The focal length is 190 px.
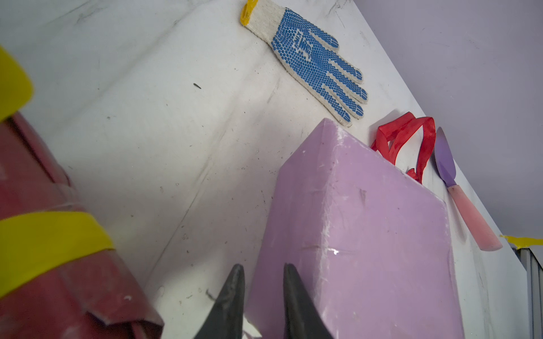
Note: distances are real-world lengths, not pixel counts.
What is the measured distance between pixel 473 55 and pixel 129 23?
0.582 m

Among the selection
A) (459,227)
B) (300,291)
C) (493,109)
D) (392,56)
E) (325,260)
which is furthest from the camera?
(392,56)

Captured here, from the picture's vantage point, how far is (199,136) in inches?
6.67

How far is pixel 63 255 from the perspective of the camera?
63 mm

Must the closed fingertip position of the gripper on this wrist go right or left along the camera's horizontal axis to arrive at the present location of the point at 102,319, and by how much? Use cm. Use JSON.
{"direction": "left", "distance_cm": 5.4}

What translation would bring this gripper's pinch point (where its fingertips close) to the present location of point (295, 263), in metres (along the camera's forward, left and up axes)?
(0.012, -0.016, -0.001)

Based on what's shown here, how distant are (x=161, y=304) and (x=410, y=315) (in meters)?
0.153

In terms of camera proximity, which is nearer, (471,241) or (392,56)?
(471,241)

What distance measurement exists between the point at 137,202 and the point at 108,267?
6.4 cm

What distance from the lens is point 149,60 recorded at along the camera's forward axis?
17.0 cm

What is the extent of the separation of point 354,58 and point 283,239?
1.151 ft

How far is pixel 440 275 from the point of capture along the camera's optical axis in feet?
0.445

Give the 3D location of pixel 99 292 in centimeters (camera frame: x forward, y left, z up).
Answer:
(6.8, 6.0, -4.2)

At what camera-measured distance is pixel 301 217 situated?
0.121 meters

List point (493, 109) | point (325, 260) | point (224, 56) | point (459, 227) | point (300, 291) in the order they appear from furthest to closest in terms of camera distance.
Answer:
1. point (493, 109)
2. point (459, 227)
3. point (224, 56)
4. point (325, 260)
5. point (300, 291)

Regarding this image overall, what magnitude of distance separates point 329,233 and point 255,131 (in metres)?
0.126

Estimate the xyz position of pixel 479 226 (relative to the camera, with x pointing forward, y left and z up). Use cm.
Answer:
(30.5, -34.1, -9.0)

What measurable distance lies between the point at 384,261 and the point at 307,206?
5.5 cm

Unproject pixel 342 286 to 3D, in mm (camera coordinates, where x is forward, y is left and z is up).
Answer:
(97, -38, -57)

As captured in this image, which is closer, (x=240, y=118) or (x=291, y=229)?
(x=291, y=229)

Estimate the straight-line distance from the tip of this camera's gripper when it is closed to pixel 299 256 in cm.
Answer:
2.1

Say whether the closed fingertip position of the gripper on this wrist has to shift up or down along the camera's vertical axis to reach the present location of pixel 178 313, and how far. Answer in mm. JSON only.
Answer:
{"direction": "down", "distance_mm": 41}

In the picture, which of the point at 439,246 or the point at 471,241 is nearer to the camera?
the point at 439,246

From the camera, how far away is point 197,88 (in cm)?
18.3

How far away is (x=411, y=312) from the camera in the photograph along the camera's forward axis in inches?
4.44

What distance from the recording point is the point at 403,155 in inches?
12.63

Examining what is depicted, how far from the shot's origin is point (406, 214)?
0.139m
